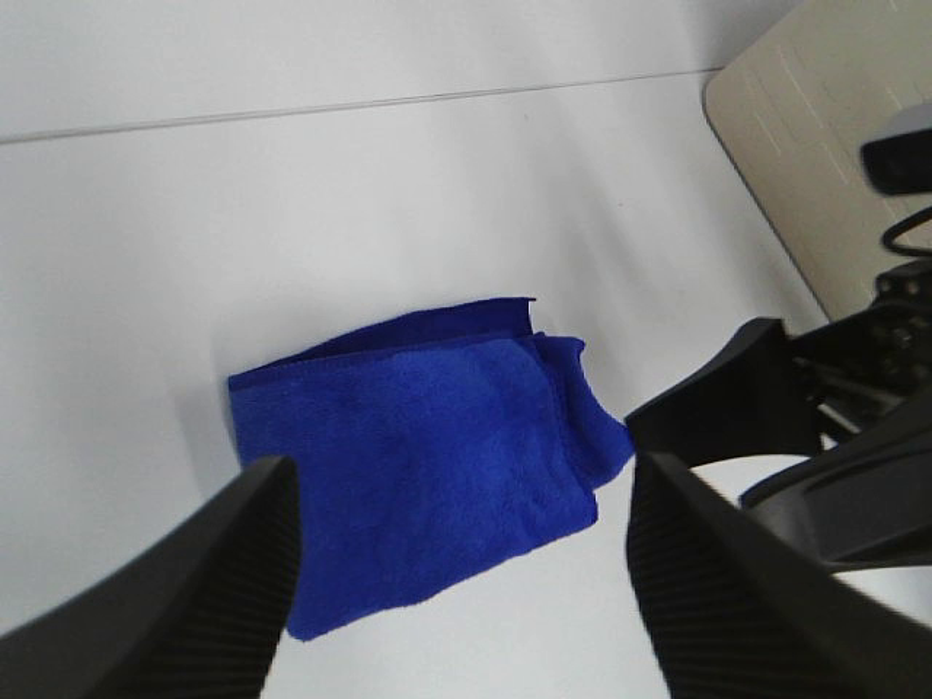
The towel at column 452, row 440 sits 0.19 meters from the gripper's fingertips.
